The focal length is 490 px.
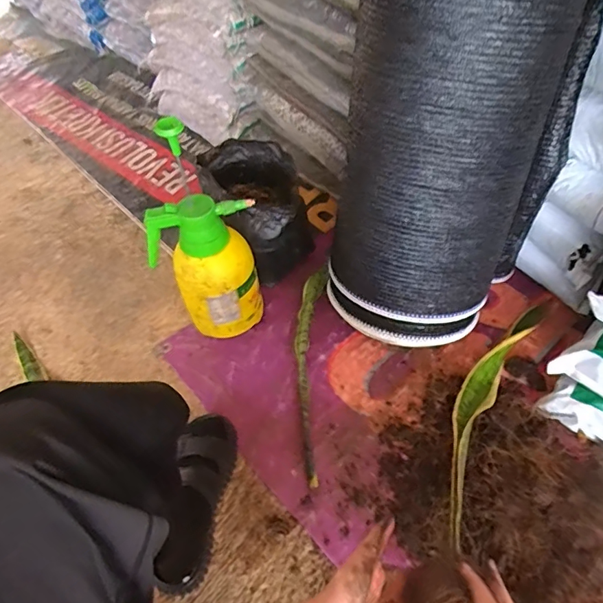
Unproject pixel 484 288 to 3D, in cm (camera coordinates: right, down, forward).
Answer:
(27.2, -1.9, 72.5)

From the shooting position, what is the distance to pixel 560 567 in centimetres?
61.7

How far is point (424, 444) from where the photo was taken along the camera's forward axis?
0.740 metres

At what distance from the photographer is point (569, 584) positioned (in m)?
0.606

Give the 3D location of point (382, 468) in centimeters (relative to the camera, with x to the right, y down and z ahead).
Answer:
(12.0, 24.6, 72.1)

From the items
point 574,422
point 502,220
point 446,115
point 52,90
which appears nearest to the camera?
point 446,115

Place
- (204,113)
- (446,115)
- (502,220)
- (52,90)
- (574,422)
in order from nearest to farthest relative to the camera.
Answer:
(446,115)
(502,220)
(574,422)
(204,113)
(52,90)

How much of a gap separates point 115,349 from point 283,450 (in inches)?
14.28

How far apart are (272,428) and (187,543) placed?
0.804 feet

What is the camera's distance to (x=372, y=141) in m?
0.626

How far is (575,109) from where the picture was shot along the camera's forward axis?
675 mm

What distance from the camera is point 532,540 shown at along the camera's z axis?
634 mm

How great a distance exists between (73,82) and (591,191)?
4.212ft

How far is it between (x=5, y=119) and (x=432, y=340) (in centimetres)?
120.3

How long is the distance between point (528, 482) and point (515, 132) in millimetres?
457

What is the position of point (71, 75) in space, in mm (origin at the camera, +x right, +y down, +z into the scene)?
(-624, -611, 1319)

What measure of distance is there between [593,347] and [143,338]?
2.379ft

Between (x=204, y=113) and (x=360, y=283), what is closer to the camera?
(x=360, y=283)

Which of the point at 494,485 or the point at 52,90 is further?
the point at 52,90

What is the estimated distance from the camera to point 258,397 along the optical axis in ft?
2.634

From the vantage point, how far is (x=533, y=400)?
756 mm

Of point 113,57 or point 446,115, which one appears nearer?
point 446,115

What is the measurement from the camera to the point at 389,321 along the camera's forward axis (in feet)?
2.413
